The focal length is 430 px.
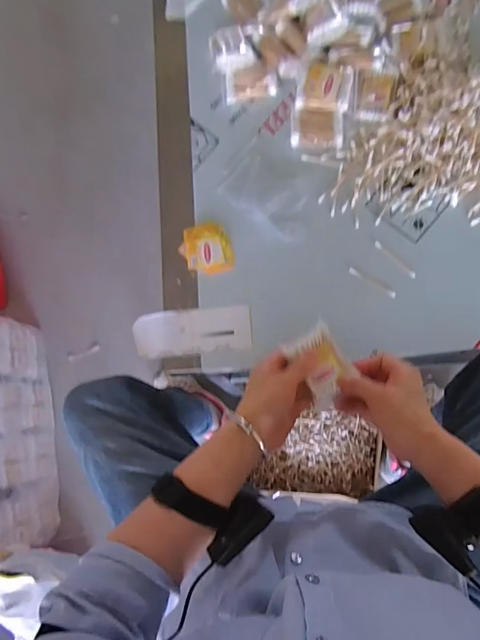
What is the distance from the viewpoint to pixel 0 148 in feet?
4.133

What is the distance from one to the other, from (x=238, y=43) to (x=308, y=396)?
0.510 metres

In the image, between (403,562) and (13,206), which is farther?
(13,206)

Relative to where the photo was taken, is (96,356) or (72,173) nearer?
(96,356)

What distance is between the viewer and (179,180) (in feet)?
2.218

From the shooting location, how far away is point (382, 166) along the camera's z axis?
2.022 feet

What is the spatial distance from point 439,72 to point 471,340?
1.175 feet

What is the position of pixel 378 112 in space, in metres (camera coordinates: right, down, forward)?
(0.194, -0.273, 0.632)

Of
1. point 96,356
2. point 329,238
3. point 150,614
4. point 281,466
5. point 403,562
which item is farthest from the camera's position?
point 96,356

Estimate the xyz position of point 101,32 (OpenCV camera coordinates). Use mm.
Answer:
(-343, -715, 1327)

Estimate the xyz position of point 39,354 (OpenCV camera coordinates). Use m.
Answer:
(-0.480, 0.102, 1.111)

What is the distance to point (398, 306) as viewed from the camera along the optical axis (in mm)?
571

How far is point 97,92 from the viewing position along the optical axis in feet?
4.267

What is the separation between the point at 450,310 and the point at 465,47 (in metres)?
0.375

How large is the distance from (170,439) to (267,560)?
0.257 metres

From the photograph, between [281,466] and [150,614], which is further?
[281,466]

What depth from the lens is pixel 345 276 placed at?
0.596 metres

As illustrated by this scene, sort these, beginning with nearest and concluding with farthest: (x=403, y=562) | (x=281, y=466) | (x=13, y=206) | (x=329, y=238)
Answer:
(x=403, y=562) < (x=329, y=238) < (x=281, y=466) < (x=13, y=206)

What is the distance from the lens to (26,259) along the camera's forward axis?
4.050 feet

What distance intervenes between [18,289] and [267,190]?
2.792 feet

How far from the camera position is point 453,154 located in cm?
58.5

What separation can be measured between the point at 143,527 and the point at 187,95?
2.019 feet

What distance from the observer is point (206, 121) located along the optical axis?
0.699 metres
